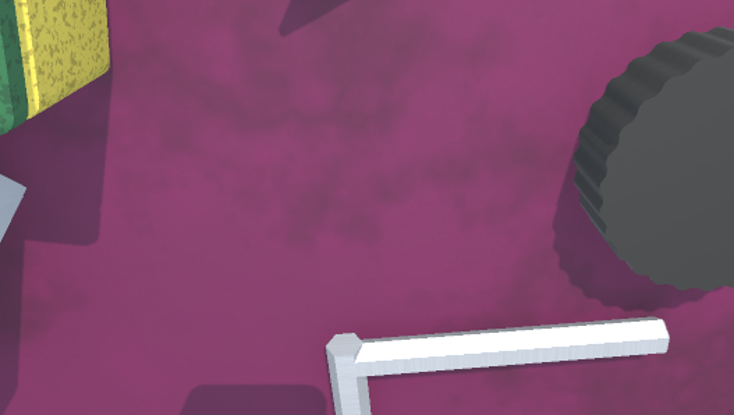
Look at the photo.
1. For this image, determine the depth of the spot at pixel (128, 166). Give it in cm.
12.3
2. For this image, determine the depth of the spot at pixel (706, 110). Give it in cm.
10.2
3. For this image, determine the depth of the hex key at (471, 353). Give it in cm.
13.8
4. For this image, determine the depth of the cap at (723, 156). Give it in cm.
10.6
5. For this image, determine the depth of the spot at pixel (290, 263). Give it in cm.
13.5
